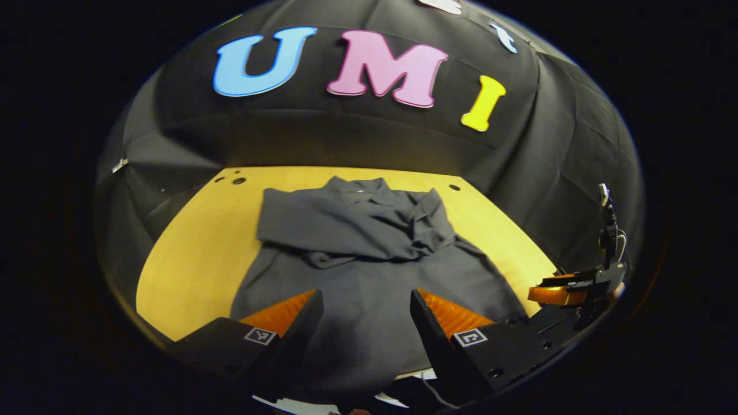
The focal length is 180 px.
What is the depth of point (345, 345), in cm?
18.7
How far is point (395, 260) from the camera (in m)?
0.339
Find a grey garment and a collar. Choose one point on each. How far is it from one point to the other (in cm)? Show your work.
Grey garment: at (362, 241), depth ≈ 32.7 cm
Collar: at (342, 188), depth ≈ 54.9 cm
Difference across the image ≈ 15.6 cm
Depth difference = 54.9 − 32.7 = 22.2 cm
Distance = √(difference across the image² + depth difference²) = √(15.6² + 22.2²) = 27.1 cm
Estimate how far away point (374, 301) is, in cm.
26.0
